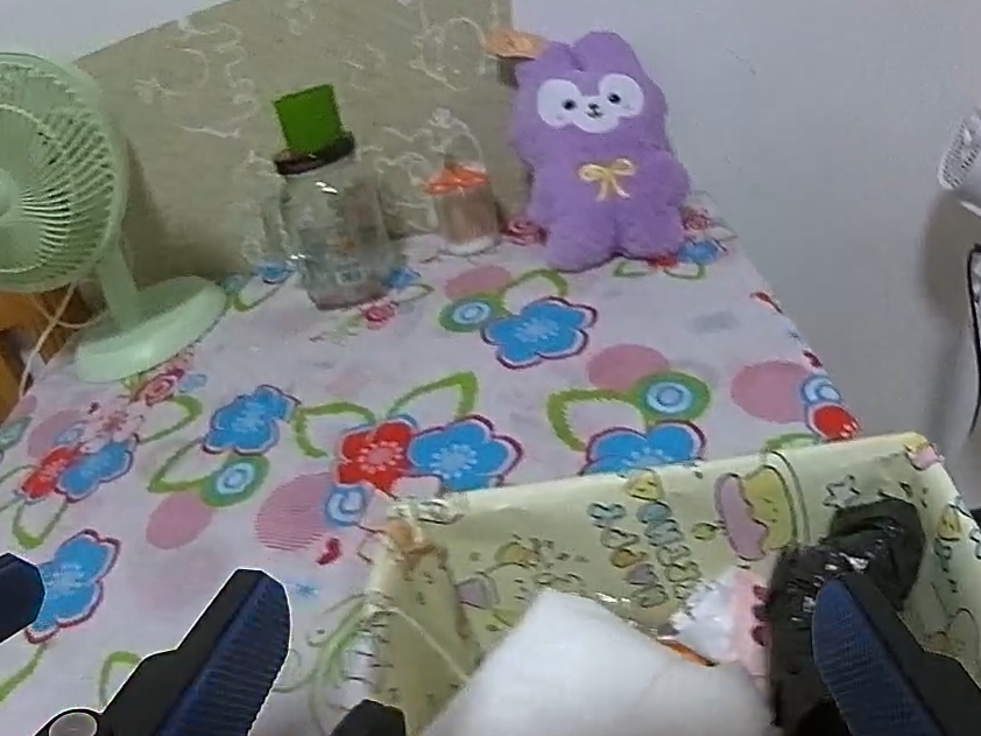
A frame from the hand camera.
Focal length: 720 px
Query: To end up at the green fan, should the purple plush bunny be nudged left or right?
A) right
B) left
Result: B
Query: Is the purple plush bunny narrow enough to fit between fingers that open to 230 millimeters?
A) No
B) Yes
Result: B
